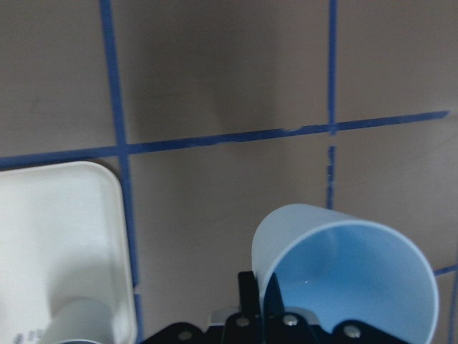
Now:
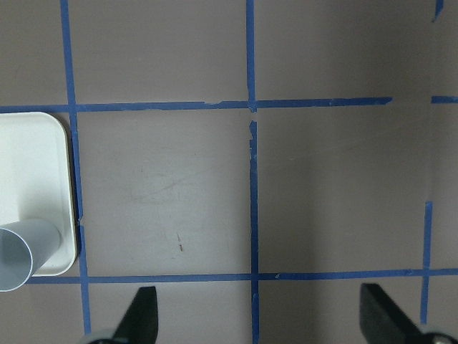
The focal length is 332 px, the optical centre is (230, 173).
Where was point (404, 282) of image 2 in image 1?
[448, 277]
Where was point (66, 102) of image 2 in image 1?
[113, 144]
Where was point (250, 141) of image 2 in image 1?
[329, 167]
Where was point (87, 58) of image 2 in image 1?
[139, 80]
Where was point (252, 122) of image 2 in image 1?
[330, 146]
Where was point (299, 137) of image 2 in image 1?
[373, 158]
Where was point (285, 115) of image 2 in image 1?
[362, 136]
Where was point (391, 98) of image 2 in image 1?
[448, 111]
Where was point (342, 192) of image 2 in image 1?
[406, 207]
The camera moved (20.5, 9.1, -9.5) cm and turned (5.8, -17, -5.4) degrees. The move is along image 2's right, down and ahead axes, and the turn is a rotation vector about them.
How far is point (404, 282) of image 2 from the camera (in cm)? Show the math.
In image 1: (448, 277)
Lens distortion: small
With the camera's turn undone = (448, 277) rotated by (-5.8, 17, 5.4) degrees = (629, 389)
Parallax in x = 629 - 404 = 225 px
Pixels from centre = 629 - 230 = 399 px
Depth = (focal length · move right - pixels from centre · move ahead) / parallax = (332 · 20.5 - 399 · (-9.5)) / 225 = (6806 - (-3790.5)) / 225 = 10596.5 / 225 = 47.1 cm
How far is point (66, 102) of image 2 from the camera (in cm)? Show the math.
In image 1: (113, 144)
Lens distortion: small
With the camera's turn undone = (113, 144) rotated by (-5.8, 17, 5.4) degrees = (218, 173)
Parallax in x = 218 - 66 = 152 px
Pixels from centre = 218 - 230 = -12 px
Depth = (focal length · move right - pixels from centre · move ahead) / parallax = (332 · 20.5 - (-12) · (-9.5)) / 152 = (6806 - 114) / 152 = 6692 / 152 = 44.0 cm
